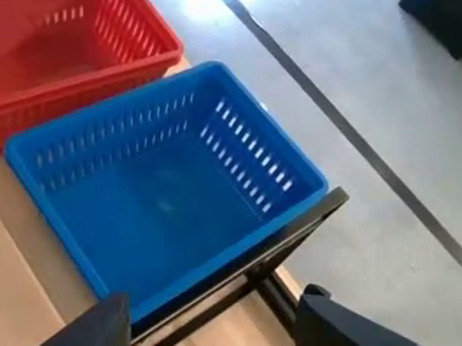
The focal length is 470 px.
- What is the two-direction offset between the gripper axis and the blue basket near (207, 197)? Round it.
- Right 0.01 m / down 0.04 m.
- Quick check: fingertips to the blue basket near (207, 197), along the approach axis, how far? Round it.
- 0.23 m.
